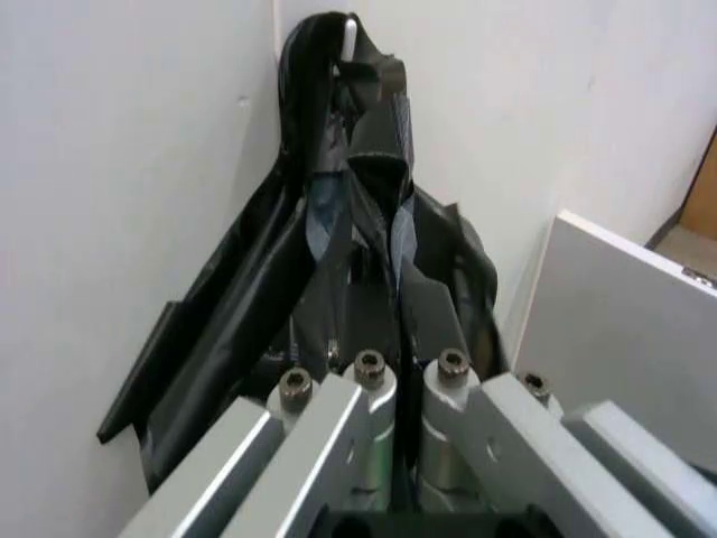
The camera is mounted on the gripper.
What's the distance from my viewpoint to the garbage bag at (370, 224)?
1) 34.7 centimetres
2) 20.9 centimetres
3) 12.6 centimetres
3
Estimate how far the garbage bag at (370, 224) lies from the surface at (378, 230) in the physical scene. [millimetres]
3 millimetres.
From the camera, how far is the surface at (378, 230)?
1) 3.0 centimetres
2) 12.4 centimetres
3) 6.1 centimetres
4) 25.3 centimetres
2
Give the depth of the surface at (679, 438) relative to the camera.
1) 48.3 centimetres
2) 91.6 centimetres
1
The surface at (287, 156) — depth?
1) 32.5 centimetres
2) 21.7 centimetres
2
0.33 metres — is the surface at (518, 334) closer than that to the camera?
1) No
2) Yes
1
